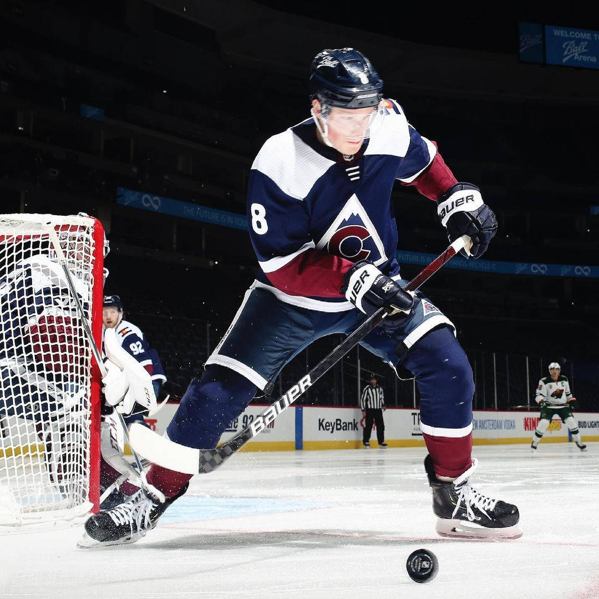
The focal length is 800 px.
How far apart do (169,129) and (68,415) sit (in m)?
14.3

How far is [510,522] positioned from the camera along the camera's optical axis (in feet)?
7.33

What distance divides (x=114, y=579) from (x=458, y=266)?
1962 centimetres

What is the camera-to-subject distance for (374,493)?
410 centimetres

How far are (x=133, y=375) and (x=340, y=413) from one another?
928cm

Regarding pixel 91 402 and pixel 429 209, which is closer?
pixel 91 402

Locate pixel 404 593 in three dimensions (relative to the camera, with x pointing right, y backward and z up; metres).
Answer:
(0.21, -1.58, -0.58)

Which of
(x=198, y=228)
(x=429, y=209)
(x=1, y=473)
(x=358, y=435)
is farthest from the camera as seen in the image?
(x=429, y=209)

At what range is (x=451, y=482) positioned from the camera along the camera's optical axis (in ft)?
7.45

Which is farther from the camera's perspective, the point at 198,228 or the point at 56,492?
the point at 198,228

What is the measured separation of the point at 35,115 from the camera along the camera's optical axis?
15086 millimetres

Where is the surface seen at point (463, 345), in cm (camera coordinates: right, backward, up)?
(365, -1777, -103)

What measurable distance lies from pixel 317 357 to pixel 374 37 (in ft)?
26.9

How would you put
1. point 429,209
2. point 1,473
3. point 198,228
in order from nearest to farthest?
point 1,473 → point 198,228 → point 429,209

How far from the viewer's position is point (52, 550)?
6.98 feet

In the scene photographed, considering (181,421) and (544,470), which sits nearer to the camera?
(181,421)

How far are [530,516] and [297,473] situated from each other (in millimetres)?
3132

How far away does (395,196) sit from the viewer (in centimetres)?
2039

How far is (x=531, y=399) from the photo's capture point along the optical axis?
14.7 meters

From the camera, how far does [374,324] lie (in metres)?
2.13

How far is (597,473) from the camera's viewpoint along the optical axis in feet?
18.7

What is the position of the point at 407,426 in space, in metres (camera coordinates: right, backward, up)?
(1.66, -12.23, -1.95)

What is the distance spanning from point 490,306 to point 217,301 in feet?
26.4
